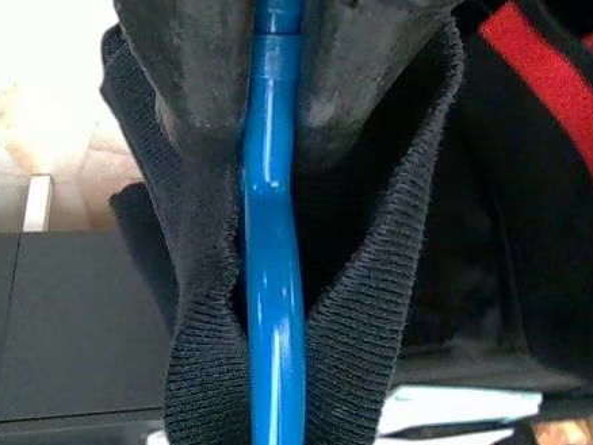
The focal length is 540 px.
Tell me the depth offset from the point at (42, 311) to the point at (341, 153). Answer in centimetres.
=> Approximately -75 centimeters.
